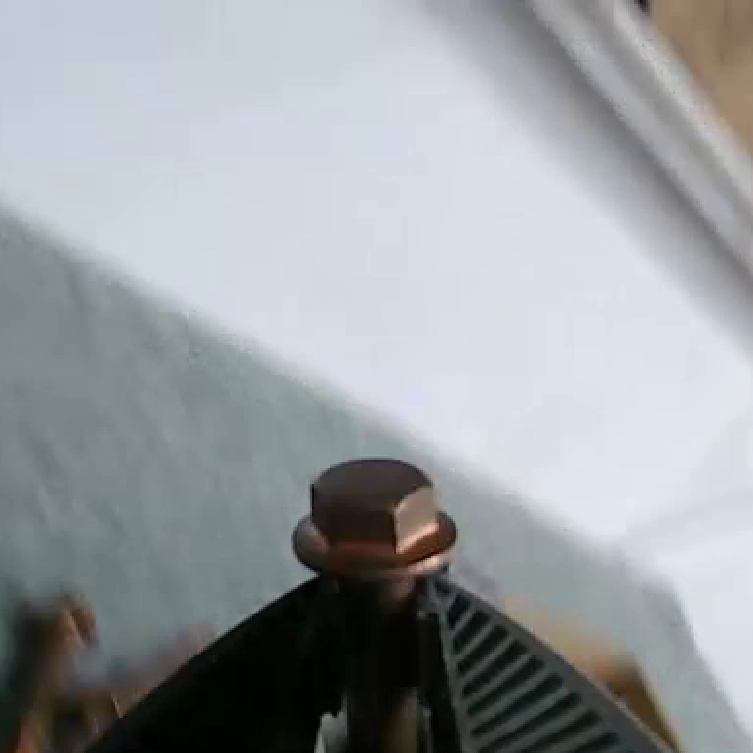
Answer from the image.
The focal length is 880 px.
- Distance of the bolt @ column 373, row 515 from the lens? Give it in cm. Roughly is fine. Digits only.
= 12
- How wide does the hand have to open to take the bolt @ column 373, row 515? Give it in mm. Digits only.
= 21
